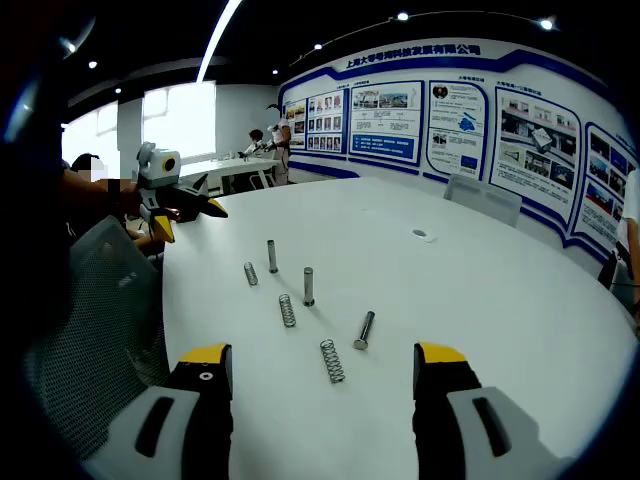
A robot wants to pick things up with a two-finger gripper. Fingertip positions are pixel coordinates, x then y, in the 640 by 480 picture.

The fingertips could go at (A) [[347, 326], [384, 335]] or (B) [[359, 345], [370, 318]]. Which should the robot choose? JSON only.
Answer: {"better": "A", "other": "too_narrow"}

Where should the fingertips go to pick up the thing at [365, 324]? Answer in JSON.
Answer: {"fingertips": [[353, 328], [377, 333]]}

